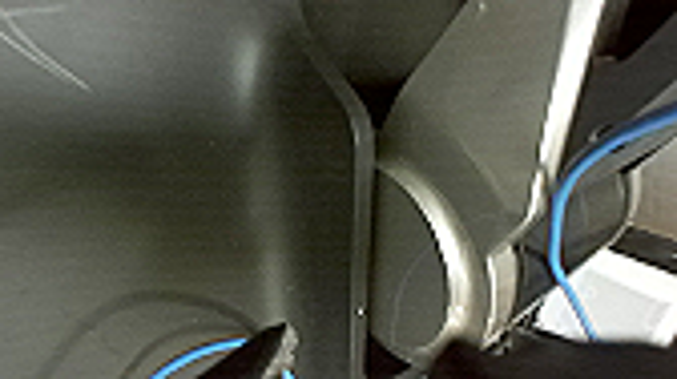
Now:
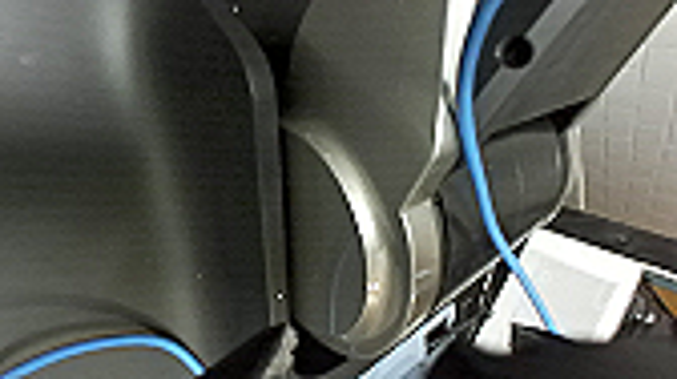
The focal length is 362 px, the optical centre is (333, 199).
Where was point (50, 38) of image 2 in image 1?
[194, 94]
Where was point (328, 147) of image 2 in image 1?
[419, 188]
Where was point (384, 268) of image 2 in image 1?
[467, 299]
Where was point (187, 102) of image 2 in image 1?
[295, 144]
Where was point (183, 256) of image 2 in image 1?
[278, 272]
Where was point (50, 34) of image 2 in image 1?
[194, 90]
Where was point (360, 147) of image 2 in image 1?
[451, 193]
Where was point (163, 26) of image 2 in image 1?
[280, 80]
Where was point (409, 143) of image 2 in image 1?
[500, 196]
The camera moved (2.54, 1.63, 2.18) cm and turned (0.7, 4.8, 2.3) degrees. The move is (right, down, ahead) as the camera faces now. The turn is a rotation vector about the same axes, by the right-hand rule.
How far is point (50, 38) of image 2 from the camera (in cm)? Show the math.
Same point in image 1: (194, 94)
Lens distortion: small
Corrected for the turn = (194, 94) rotated by (-0.7, -4.8, -2.3) degrees = (154, 101)
Parallax in x = 154 - 50 = 104 px
Pixels from centre = 154 - 333 = -179 px
Depth = (focal length * move right - pixels from centre * move ahead) / parallax = (362 * 2.54 - (-179) * 2.18) / 104 = (919.48 - (-390.22)) / 104 = 1309.7 / 104 = 12.6 cm
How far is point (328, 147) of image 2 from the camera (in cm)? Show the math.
Same point in image 1: (419, 188)
Lens distortion: small
Corrected for the turn = (419, 188) rotated by (-0.7, -4.8, -2.3) degrees = (387, 190)
Parallax in x = 387 - 328 = 59 px
Pixels from centre = 387 - 333 = 54 px
Depth = (focal length * move right - pixels from centre * move ahead) / parallax = (362 * 2.54 - 54 * 2.18) / 59 = (919.48 - 117.72) / 59 = 801.76 / 59 = 13.6 cm
